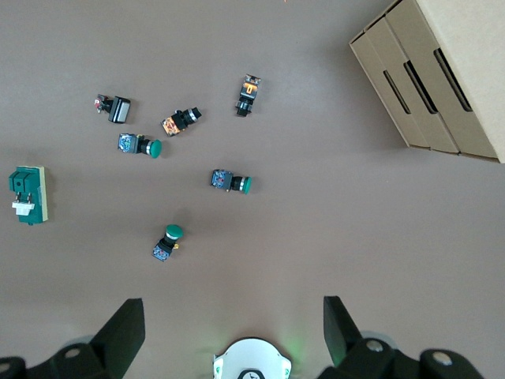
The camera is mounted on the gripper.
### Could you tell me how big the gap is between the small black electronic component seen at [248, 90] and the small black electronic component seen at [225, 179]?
about 0.111 meters

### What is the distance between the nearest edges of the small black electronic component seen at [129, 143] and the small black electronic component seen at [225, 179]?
about 0.114 meters

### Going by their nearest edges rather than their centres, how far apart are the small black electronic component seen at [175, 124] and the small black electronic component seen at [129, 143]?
about 0.022 meters

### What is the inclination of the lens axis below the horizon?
about 77°

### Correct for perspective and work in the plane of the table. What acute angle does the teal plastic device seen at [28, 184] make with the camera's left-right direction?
about 88°

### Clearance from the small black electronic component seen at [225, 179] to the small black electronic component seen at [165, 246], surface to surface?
about 0.120 meters

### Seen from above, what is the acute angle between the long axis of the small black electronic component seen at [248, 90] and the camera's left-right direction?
about 72°

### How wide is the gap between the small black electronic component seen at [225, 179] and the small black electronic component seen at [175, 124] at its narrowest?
about 0.100 meters

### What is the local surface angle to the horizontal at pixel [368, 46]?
about 89°

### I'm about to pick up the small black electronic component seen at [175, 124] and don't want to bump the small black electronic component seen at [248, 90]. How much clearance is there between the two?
about 0.070 meters

